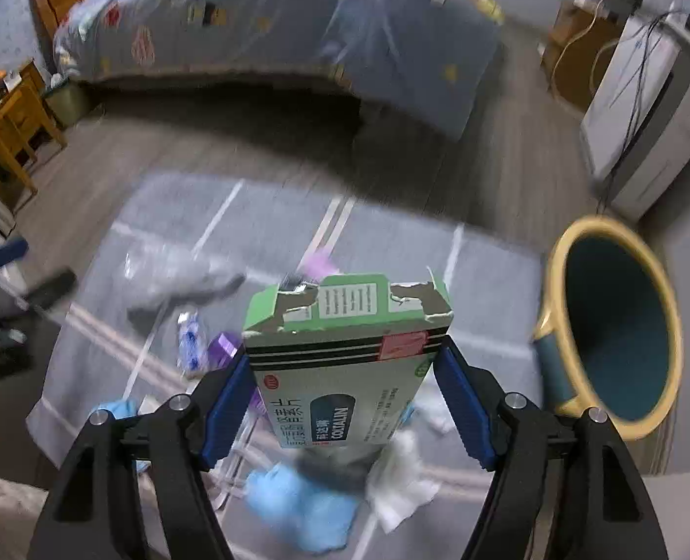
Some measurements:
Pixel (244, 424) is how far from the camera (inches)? 8.6 in.
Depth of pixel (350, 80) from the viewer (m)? 0.445 m.
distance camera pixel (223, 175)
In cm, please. 64.2 cm.
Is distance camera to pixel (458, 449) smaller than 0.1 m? No.
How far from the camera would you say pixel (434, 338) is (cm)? 10.4 cm.
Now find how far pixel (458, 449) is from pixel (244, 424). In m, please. 0.175 m.
